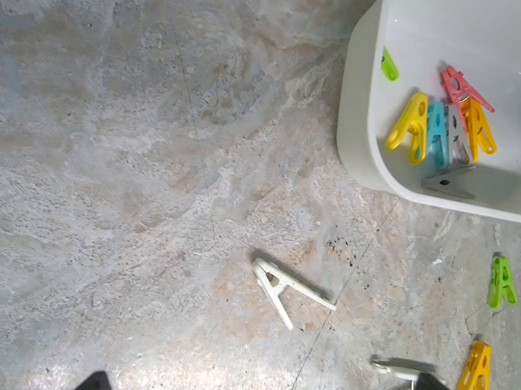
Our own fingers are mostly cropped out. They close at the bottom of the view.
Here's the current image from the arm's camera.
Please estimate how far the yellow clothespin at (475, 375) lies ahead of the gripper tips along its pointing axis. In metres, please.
0.144 metres forward.

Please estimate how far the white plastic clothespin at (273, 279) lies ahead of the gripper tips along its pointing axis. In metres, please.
0.144 metres forward.

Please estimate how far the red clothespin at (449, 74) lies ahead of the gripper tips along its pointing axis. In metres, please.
0.250 metres forward.

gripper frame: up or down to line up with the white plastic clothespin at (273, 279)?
In the tool frame, pointing straight at the white plastic clothespin at (273, 279) requires the gripper to move down.

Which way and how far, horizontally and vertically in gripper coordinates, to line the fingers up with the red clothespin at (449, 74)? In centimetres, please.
In the gripper frame, pointing the fingers straight at the red clothespin at (449, 74) calls for a shift of 17.2 centimetres right and 5.0 centimetres up.

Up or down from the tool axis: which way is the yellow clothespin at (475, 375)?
To aim directly at the yellow clothespin at (475, 375), the end effector must shift, in its own frame, down.

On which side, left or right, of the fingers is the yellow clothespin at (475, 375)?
Right, judging by the image.

